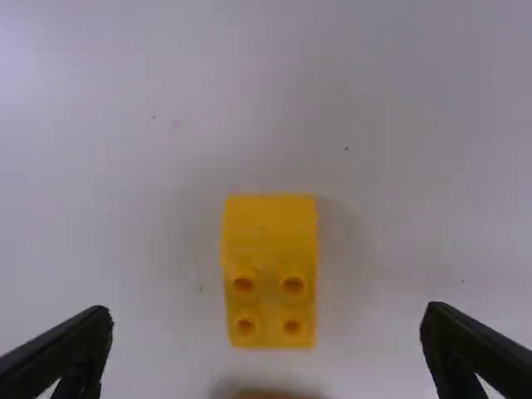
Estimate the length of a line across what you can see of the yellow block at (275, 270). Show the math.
Real size ≈ 2.9 cm
Edge pixels: (222, 270), (317, 270)
Size in the image = 317 − 222 = 95 px
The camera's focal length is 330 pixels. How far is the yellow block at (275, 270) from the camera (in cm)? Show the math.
Depth = focal length × real size ÷ size in the image = 330 × 2.9 ÷ 95 = 10.1 cm
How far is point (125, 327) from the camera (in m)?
0.143
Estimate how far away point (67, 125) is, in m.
0.116
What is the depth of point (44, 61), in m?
0.110
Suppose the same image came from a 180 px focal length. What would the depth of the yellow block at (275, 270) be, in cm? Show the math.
Depth = focal length × real size ÷ size in the image = 180 × 2.9 ÷ 95 = 5.5 cm
